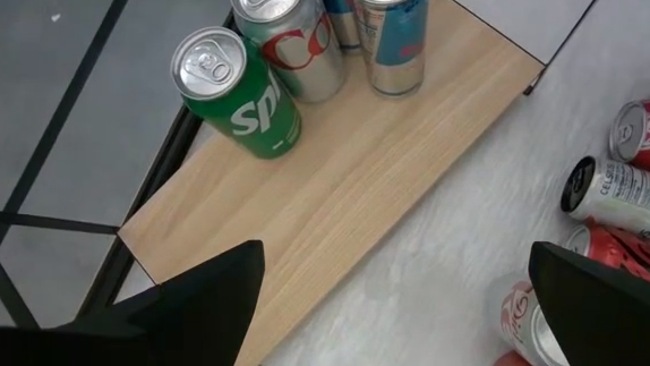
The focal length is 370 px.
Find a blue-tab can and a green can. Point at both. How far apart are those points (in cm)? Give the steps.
Blue-tab can: at (390, 8), depth ≈ 22.3 cm
Green can: at (237, 96), depth ≈ 24.3 cm
Offset across the image ≈ 11.1 cm
Depth offset = 24.3 − 22.3 = 2.0 cm
Total distance = √(offset across the image² + depth offset²) = √(11.1² + 2.0²) = 11.3 cm
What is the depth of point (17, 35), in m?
1.604
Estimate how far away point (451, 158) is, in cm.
33.0
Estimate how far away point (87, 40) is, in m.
1.534
